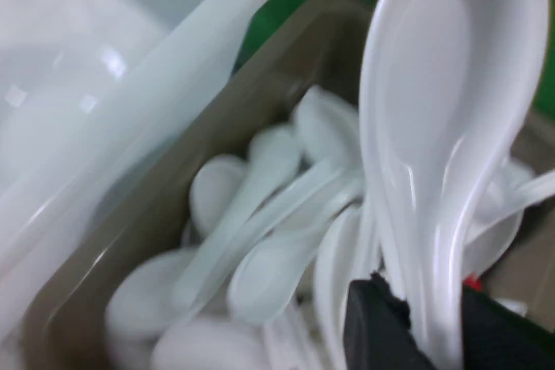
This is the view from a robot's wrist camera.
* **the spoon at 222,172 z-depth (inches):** 11.1
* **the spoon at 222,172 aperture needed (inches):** 1.0
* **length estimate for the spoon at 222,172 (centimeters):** 4.9
